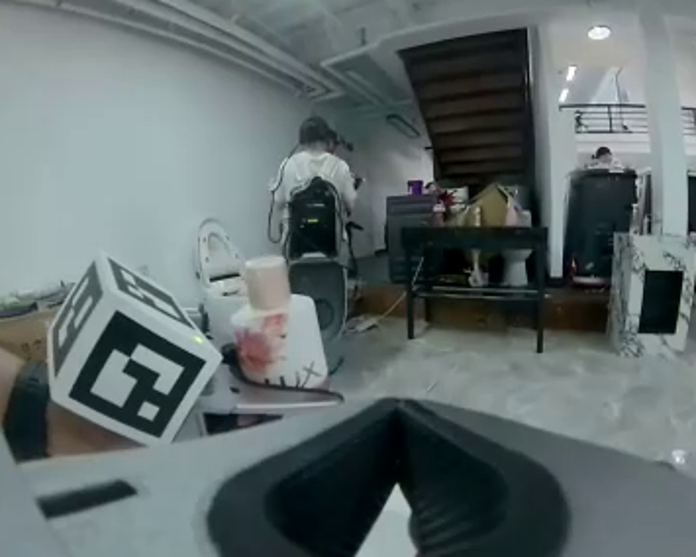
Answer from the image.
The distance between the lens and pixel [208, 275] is 7.9 ft.
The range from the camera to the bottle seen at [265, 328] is 0.7 ft.
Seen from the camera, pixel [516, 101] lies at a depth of 8.6 ft.
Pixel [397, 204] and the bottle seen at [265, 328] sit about 8.5 ft from each other.
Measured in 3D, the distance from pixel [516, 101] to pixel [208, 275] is 11.7 ft.
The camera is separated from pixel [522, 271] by 7.5 ft.
